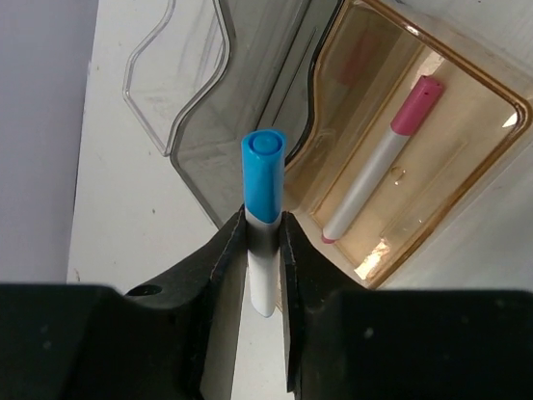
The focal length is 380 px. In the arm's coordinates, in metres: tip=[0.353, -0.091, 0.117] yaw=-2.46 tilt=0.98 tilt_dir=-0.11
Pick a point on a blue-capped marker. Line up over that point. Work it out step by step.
Blue-capped marker: pixel (264, 145)
Where the gripper would land: (396, 178)
Gap right in the image: about 0.025 m, ignoring height (the point only appears left of the landing spot because of the viewpoint)
Gap up in the image: about 0.037 m
Image right, in the arm's axes = (cos(yaw), sin(yaw)) = (cos(-2.46), sin(-2.46)) = (-0.777, -0.630)
Image up, in the arm's axes = (-sin(yaw), cos(yaw)) = (0.630, -0.777)
Move = gap right * image right + gap up * image up = 0.025 * (-0.777, -0.630) + 0.037 * (0.630, -0.777) = (0.004, -0.044) m
Goal = tip + move = (0.353, -0.091) + (0.004, -0.044) = (0.357, -0.135) m
Distance to move = sqrt(0.004^2 + (-0.044)^2) = 0.044 m
Lined up before moving (within 0.02 m)? 0.044 >= 0.02, so no
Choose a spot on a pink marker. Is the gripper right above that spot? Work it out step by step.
Pink marker: pixel (427, 92)
Where the gripper would land: (396, 178)
Gap right in the image: about 0.019 m
Gap up in the image: about 0.049 m
Image right, in the arm's axes = (cos(yaw), sin(yaw)) = (cos(-2.46), sin(-2.46)) = (-0.777, -0.630)
Image up, in the arm's axes = (-sin(yaw), cos(yaw)) = (0.630, -0.777)
Move = gap right * image right + gap up * image up = 0.019 * (-0.777, -0.630) + 0.049 * (0.630, -0.777) = (0.016, -0.050) m
Goal = tip + move = (0.353, -0.091) + (0.016, -0.050) = (0.369, -0.141) m
Distance to move = sqrt(0.016^2 + (-0.050)^2) = 0.052 m
Lined up (within 0.02 m)? 0.052 >= 0.02, so no
